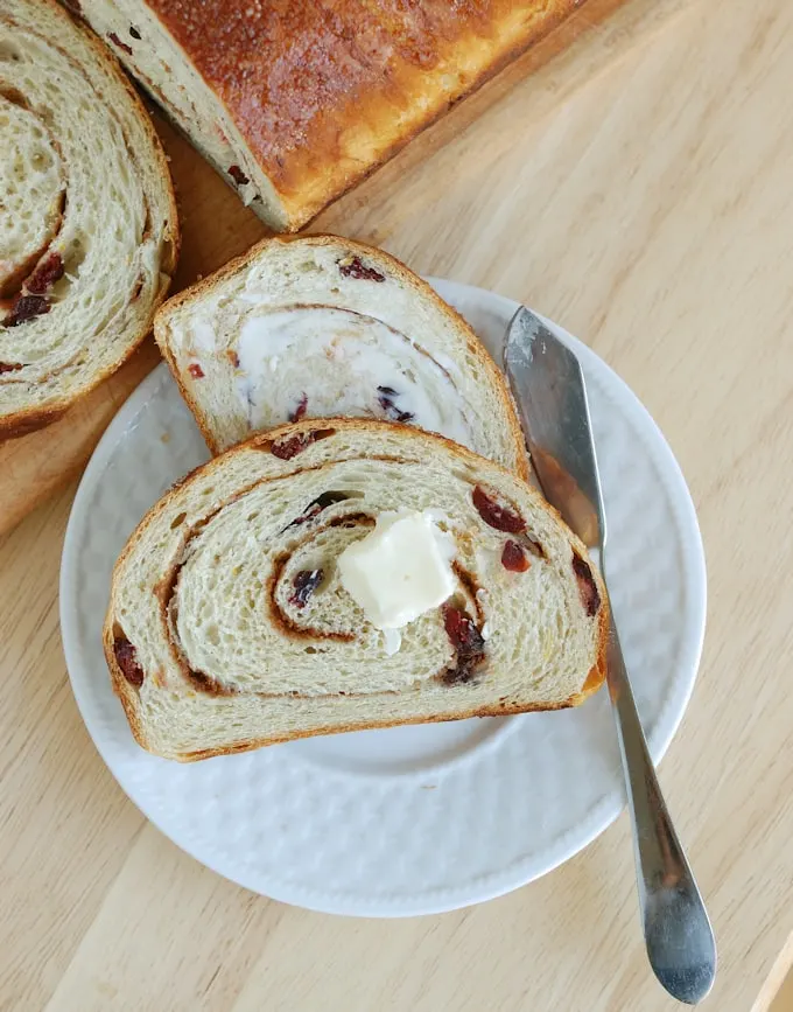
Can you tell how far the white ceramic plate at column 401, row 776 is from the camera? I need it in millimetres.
Close to 351 mm.
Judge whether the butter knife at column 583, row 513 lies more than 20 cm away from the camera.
yes
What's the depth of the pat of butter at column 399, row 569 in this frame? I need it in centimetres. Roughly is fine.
31 cm, roughly.
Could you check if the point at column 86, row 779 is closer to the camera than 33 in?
yes
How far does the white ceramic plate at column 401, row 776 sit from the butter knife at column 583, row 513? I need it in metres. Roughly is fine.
0.08 m
